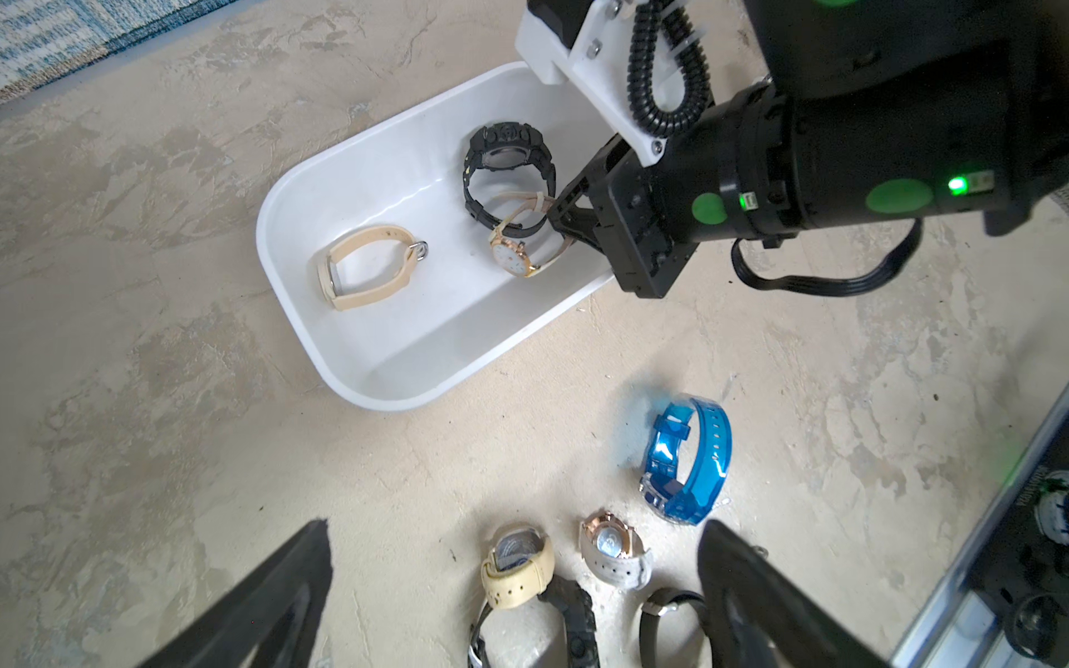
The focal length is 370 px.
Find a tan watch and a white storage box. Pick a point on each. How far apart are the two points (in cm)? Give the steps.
Tan watch: pixel (384, 232), depth ≈ 28.6 cm
White storage box: pixel (391, 351), depth ≈ 27.2 cm
Difference in the image plane ≈ 8.4 cm
Depth difference = 28.6 - 27.2 = 1.4 cm
Distance = √(difference in the image plane² + depth difference²) = √(8.4² + 1.4²) = 8.5 cm
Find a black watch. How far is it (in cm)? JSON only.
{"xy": [506, 147], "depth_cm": 28.5}
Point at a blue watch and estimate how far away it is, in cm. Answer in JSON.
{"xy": [681, 502], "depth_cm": 22.4}
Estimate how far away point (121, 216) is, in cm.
28.3
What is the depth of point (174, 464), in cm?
24.5
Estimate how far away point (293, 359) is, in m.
0.27
